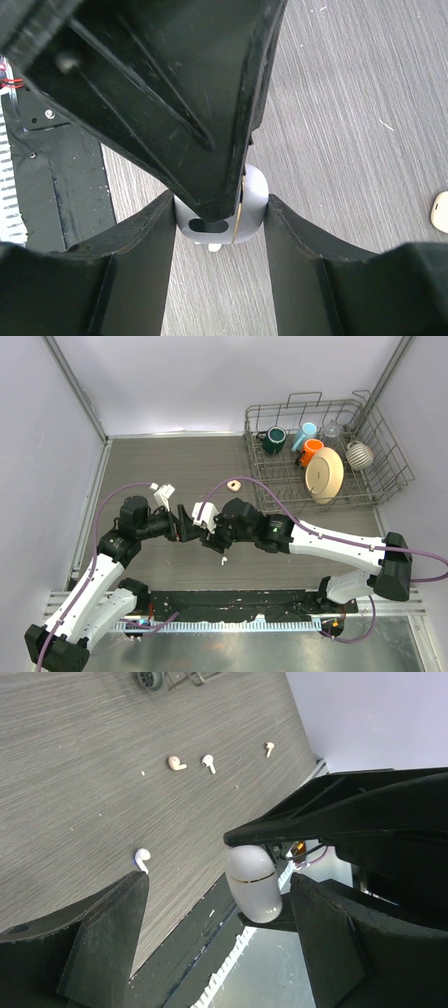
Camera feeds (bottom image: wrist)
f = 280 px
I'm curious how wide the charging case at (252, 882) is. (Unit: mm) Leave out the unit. 26
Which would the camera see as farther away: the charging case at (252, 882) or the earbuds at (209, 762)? earbuds
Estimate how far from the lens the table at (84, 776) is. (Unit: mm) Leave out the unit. 295
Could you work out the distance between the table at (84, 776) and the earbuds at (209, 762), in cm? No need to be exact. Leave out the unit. 19
